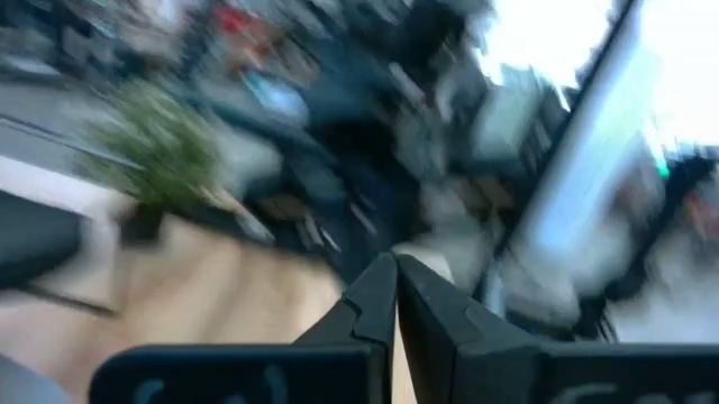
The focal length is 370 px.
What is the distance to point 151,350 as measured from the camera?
0.034 m

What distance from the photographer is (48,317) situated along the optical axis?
36.1 centimetres

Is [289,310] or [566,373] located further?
[289,310]

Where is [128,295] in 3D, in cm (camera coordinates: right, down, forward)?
(-27.4, 10.6, 42.2)

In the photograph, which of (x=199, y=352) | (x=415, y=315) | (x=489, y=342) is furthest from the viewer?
(x=415, y=315)

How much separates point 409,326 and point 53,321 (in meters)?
0.430

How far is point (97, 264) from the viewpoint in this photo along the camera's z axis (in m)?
0.448

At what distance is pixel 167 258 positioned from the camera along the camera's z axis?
505 mm

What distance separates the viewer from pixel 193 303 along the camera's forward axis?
0.446 metres

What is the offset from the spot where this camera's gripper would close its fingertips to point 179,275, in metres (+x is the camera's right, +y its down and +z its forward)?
(-0.255, 0.074, 0.373)

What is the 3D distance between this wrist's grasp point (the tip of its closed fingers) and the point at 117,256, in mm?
494

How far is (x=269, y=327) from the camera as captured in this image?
0.458 meters

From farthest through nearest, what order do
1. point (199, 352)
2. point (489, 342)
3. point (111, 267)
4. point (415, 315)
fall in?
1. point (111, 267)
2. point (415, 315)
3. point (489, 342)
4. point (199, 352)

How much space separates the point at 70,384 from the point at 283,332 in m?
0.213

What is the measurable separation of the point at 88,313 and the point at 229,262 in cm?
19.2

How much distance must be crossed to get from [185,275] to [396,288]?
479 millimetres

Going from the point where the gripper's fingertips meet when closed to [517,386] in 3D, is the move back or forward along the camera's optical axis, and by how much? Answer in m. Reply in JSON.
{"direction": "back", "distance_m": 0.070}

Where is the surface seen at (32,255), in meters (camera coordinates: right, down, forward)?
(-0.197, 0.030, 0.214)

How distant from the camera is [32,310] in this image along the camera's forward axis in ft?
1.186

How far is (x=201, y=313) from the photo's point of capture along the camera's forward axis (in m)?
0.435

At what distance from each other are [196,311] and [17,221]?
0.241m

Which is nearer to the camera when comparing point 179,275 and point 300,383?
point 300,383

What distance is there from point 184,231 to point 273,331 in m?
0.240

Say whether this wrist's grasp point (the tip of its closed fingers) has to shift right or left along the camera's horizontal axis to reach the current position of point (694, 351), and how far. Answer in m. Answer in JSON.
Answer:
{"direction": "right", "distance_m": 0.022}

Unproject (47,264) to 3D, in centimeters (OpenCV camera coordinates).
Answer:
(-19.9, 3.7, 22.7)

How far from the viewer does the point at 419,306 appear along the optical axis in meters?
0.076

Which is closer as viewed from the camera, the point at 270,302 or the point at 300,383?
the point at 300,383
